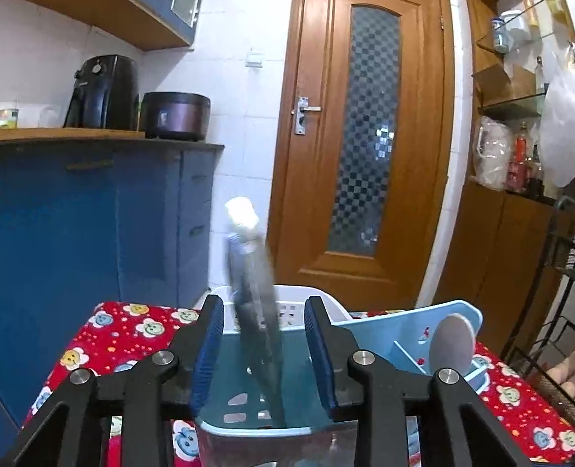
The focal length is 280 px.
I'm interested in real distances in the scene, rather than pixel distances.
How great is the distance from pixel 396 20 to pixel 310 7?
0.448 meters

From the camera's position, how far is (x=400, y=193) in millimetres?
1326

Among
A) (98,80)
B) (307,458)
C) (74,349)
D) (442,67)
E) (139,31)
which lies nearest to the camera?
(307,458)

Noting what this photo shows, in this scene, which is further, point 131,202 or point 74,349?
point 131,202

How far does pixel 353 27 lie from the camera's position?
1118mm

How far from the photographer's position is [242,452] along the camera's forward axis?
82 millimetres

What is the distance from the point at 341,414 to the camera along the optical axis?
64 mm

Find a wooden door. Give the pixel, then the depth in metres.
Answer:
(364, 122), 1.254 metres

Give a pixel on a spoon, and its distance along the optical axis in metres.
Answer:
(452,343), 0.111 metres

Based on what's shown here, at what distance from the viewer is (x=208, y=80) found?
1254 millimetres

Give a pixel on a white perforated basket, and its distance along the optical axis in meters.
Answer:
(295, 306), 0.308 meters

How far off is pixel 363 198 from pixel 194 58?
1123mm

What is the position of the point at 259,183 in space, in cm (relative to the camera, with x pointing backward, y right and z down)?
(-138.2, -13.6, -24.5)

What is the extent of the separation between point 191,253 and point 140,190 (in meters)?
0.534

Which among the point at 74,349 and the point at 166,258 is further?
the point at 166,258

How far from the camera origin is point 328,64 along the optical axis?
1179 mm

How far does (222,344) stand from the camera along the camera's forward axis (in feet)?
0.425

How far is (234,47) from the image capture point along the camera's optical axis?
3.934 feet

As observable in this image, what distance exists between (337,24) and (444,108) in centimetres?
67.7

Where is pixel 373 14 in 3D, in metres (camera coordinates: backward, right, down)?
(-1.086, 0.460, -1.103)
